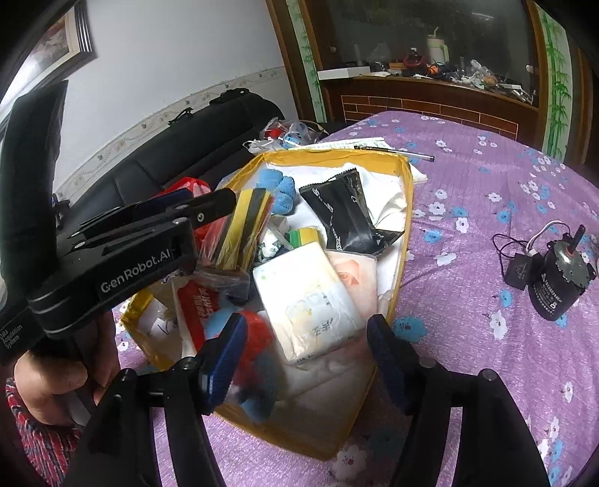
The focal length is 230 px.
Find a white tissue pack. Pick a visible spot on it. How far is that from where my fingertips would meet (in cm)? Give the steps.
Where the fingertips would meet: pixel (306, 320), depth ≈ 12.9 cm
White tissue pack: pixel (311, 299), depth ≈ 12.8 cm
Ahead = object depth - fingertip depth = 12.8 - 12.9 = -0.1 cm
Right of the fingertips ≈ 0.3 cm
Down from the fingertips ≈ -1.2 cm
Distance = √(ahead² + right² + down²) = √((-0.1)² + 0.3² + (-1.2)²) = 1.2 cm
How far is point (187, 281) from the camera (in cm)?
17.4
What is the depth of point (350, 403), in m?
0.13
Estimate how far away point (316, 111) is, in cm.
149.7
